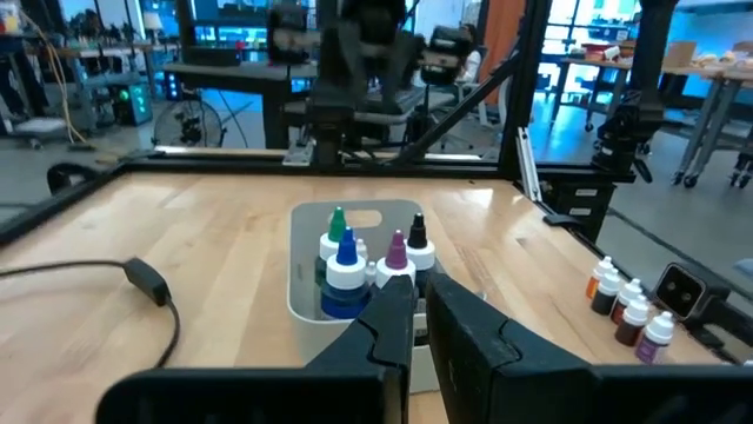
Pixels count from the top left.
**Question:** In this photo, with respect to the small orange bottle near (605, 265), does the blue-tipped bottle near (344, 287) appear left or right?
**Answer:** Left

**Question:** The small orange bottle near (605, 265) is staying where it is; to get the blue-tipped bottle near (344, 287) there, must it go farther from the camera or closer to it?
**Answer:** Farther

